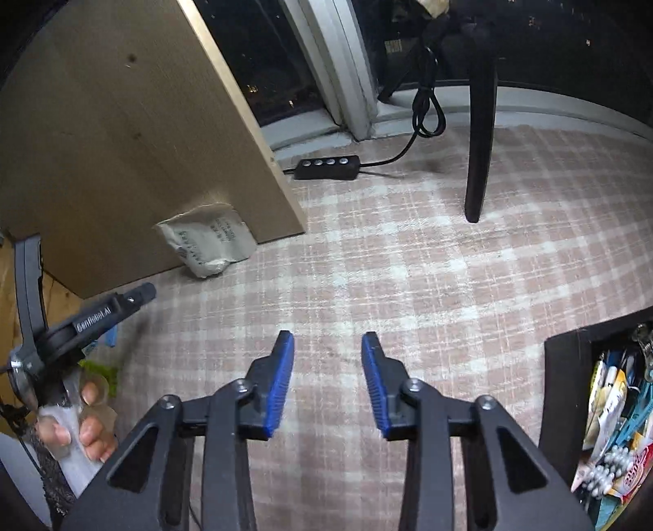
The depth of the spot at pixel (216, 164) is 17.6 cm.
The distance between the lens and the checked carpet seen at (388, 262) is 19.8 cm.
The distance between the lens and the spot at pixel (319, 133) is 26.6 cm.
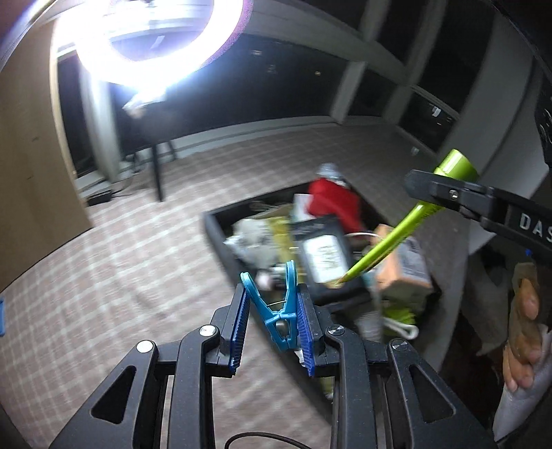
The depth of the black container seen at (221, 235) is 29.3 cm.
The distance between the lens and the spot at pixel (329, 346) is 7.5 cm.
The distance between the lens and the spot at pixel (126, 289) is 24.9 cm.
